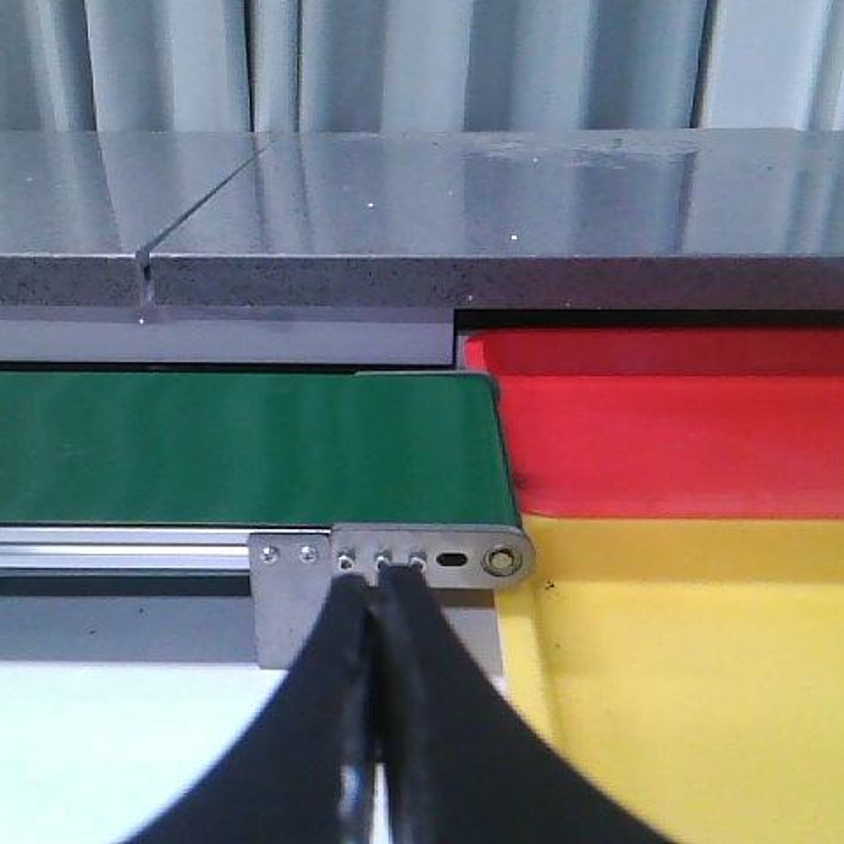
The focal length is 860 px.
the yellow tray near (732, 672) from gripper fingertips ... 29.5 cm
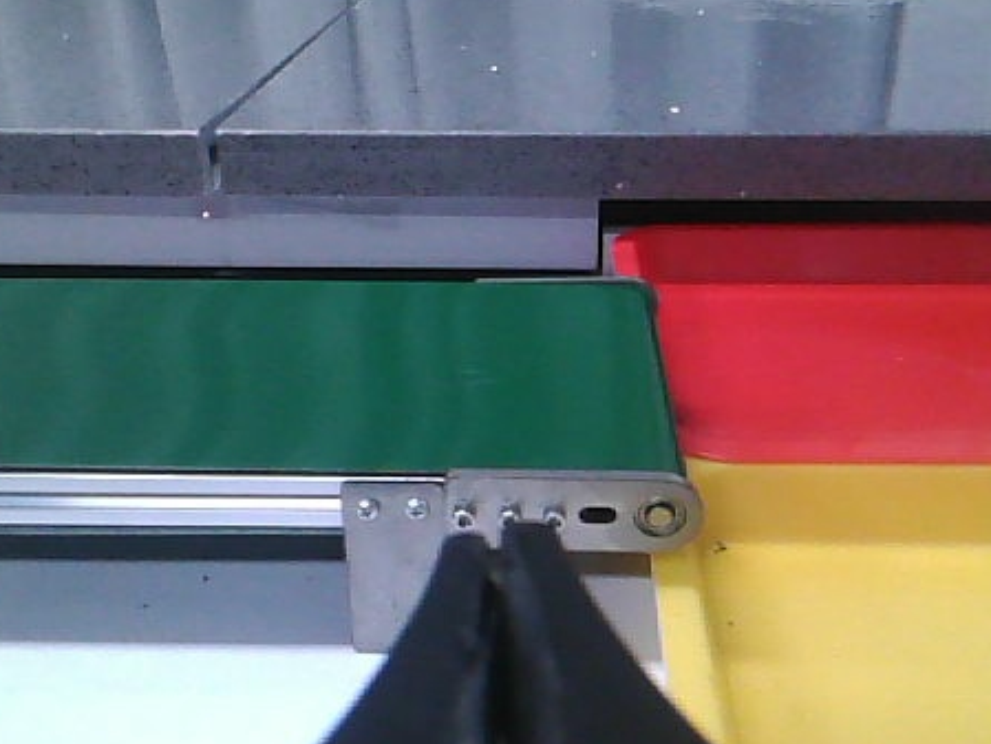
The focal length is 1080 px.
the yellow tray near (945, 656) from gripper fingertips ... 29.4 cm
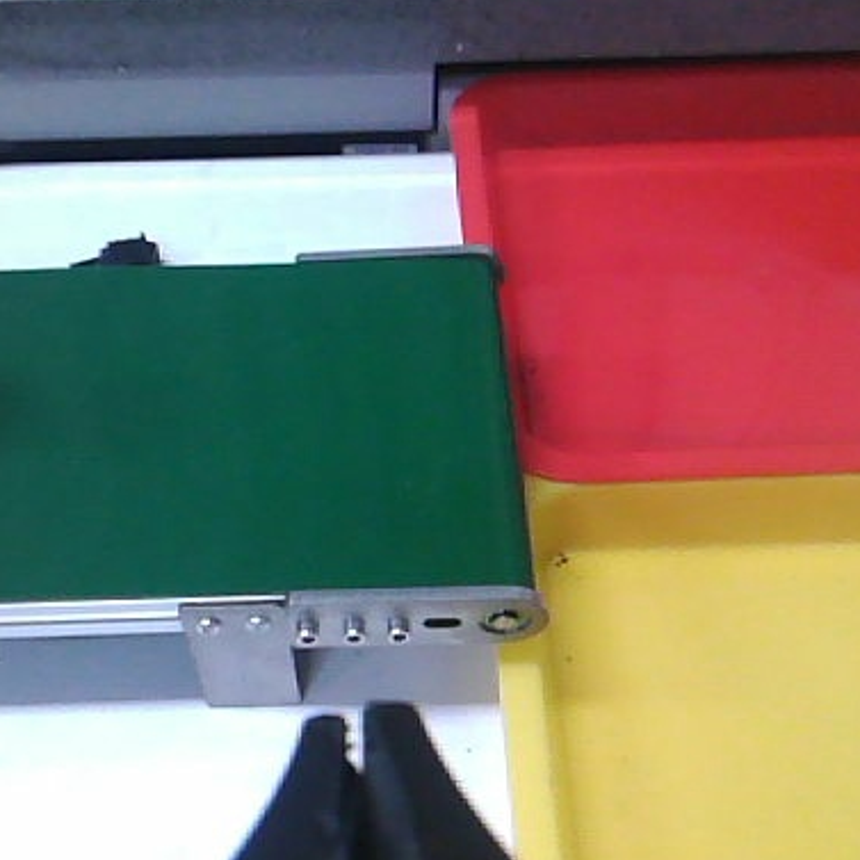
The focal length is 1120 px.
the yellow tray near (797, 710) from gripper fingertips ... 30.9 cm
